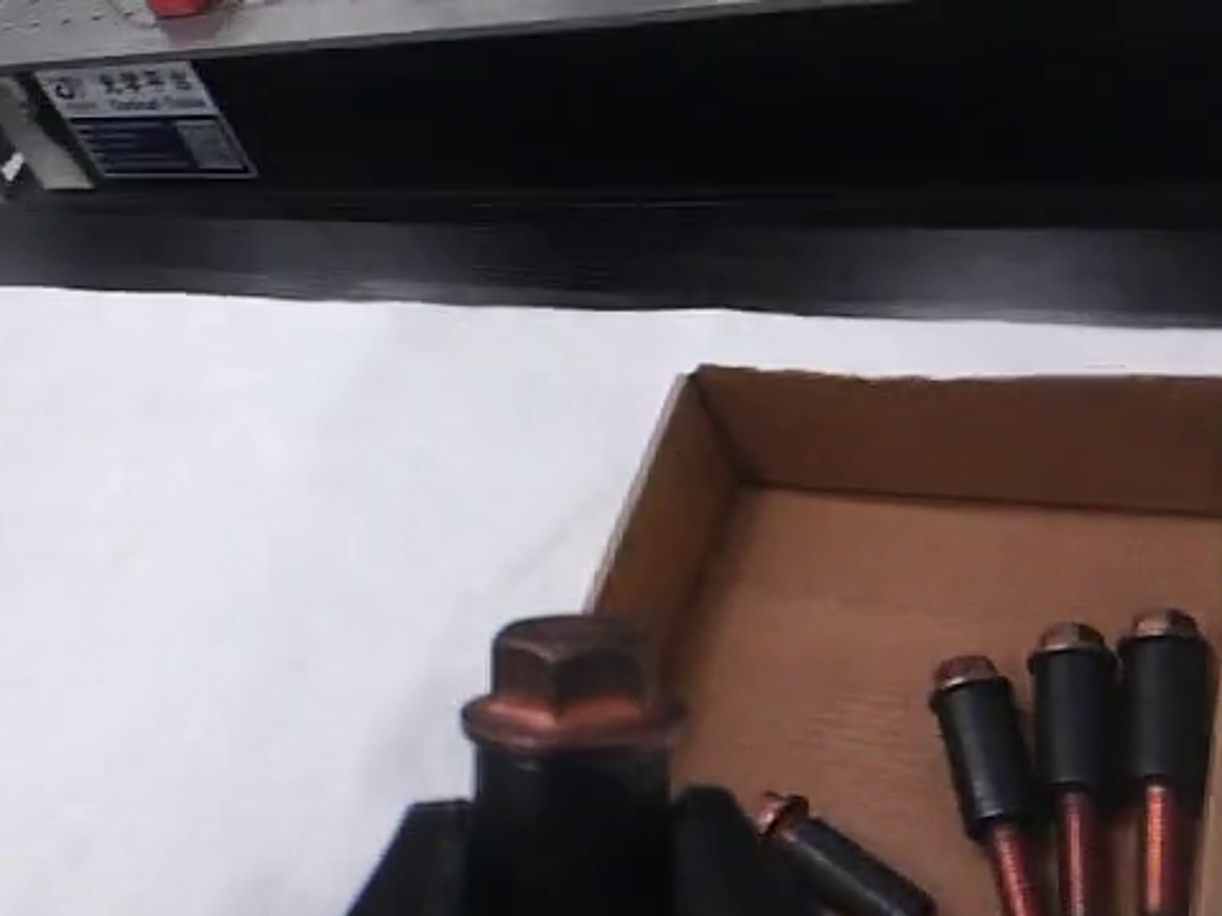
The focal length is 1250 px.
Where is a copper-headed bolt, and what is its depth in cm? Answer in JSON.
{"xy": [988, 753], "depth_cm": 30.0}
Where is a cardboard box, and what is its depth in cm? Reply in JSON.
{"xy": [827, 534], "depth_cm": 36.8}
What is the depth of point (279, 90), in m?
0.61
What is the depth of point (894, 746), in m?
0.32
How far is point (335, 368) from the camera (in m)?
0.50
